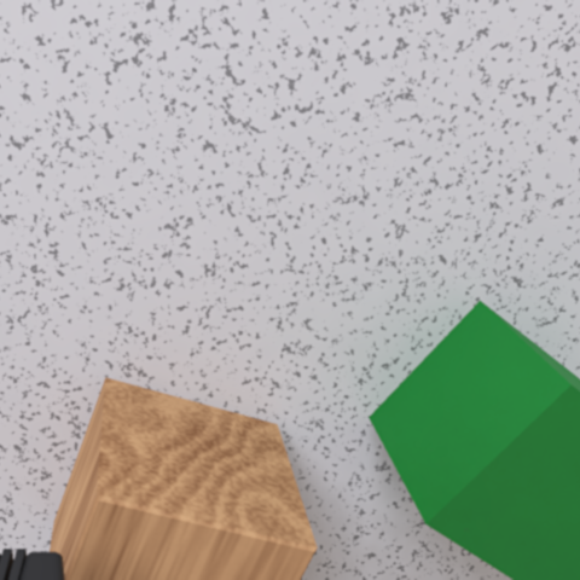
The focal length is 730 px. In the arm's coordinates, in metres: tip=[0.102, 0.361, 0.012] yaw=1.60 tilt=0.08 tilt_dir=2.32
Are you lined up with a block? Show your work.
Block: at (180, 494)
Spot straight below the gripper: (53, 397)
Gap right in the image ≈ 0.028 m
Gap up in the image ≈ 0.000 m
Image right, in the arm's axes = (cos(yaw), sin(yaw)) = (cos(1.60), sin(1.60)) = (-0.029, 1.000)
Image up, in the arm's axes = (-sin(yaw), cos(yaw)) = (-1.000, -0.029)
Move = gap right × image right + gap up × image up = 0.028 × (-0.029, 1.000) + 0.000 × (-1.000, -0.029) = (-0.001, 0.028) m
Goal = tip + move = (0.102, 0.361) + (-0.001, 0.028) = (0.101, 0.389) m
Distance to move = √((-0.001)² + 0.028²) = 0.028 m
Lined up (within 0.02 m)? 0.028 ≥ 0.02, so no
